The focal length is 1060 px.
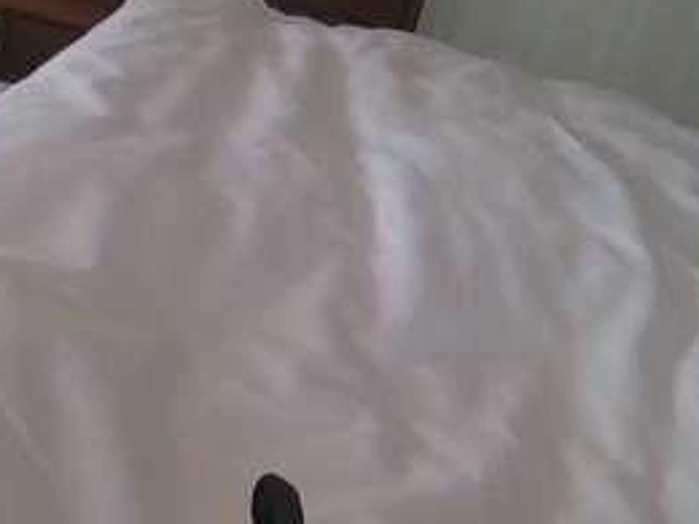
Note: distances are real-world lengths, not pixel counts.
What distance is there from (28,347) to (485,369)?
23.7 centimetres

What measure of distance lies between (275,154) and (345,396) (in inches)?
12.53

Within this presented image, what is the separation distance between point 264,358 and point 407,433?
0.211 ft

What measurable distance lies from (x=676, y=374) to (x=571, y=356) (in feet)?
0.17

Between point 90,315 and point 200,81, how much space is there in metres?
0.49

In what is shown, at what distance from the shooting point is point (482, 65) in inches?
55.91

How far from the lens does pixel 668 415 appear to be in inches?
19.88

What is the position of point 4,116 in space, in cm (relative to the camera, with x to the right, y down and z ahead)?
(-19.6, -8.2, 59.1)

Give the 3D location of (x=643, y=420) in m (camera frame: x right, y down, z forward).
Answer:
(0.131, 0.072, 0.494)

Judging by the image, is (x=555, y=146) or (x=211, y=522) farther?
(x=555, y=146)

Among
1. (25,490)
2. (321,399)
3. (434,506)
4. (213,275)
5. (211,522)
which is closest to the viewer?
(25,490)

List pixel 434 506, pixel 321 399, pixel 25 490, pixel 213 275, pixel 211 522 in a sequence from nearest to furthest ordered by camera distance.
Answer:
pixel 25 490
pixel 211 522
pixel 434 506
pixel 321 399
pixel 213 275

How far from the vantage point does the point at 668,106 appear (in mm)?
3613

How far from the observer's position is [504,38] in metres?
3.52

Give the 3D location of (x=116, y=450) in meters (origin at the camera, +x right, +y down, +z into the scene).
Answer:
(-0.071, 0.057, 0.315)

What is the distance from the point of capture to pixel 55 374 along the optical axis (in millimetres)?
330

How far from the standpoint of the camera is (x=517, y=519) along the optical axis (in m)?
0.38

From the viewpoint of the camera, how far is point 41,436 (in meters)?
0.30

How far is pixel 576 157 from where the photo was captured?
0.97 m

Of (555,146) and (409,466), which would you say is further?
(555,146)

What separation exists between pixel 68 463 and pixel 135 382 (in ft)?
0.21

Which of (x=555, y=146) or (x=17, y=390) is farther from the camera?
(x=555, y=146)

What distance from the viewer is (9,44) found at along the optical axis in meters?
2.98
